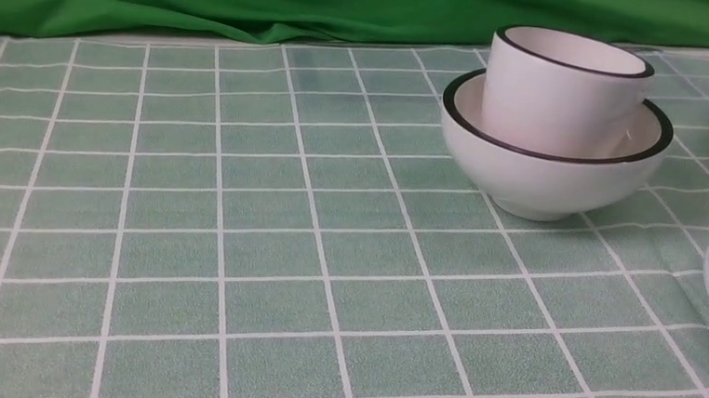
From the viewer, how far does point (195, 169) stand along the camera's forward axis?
0.45 metres

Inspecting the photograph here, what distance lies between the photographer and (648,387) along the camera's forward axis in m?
0.34

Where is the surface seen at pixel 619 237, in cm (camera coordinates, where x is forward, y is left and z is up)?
(43.2, -13.4, -2.0)

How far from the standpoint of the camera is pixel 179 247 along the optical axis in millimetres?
391

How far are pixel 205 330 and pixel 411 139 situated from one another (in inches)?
8.29

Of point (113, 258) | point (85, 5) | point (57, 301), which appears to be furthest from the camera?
point (85, 5)

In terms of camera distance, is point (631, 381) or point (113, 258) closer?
point (631, 381)

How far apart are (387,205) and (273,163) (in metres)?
0.07

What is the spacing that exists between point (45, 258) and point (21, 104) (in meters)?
0.16

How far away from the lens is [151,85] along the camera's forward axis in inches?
21.27

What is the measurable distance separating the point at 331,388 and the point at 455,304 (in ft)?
0.26

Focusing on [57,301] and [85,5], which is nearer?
[57,301]

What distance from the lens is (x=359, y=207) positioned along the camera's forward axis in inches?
17.14

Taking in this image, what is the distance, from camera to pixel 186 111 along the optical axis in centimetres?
51.4

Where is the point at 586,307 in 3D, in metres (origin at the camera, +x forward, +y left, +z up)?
(0.381, -0.105, -0.049)

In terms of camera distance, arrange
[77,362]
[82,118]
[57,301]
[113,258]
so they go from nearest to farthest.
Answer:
[77,362] < [57,301] < [113,258] < [82,118]

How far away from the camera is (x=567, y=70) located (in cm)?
38.5

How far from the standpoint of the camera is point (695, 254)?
0.43 meters

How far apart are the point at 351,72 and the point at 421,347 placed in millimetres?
282

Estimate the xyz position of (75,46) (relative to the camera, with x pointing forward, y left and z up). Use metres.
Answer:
(0.581, 0.192, 0.105)

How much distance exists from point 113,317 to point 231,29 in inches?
12.54

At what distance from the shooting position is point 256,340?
0.34m
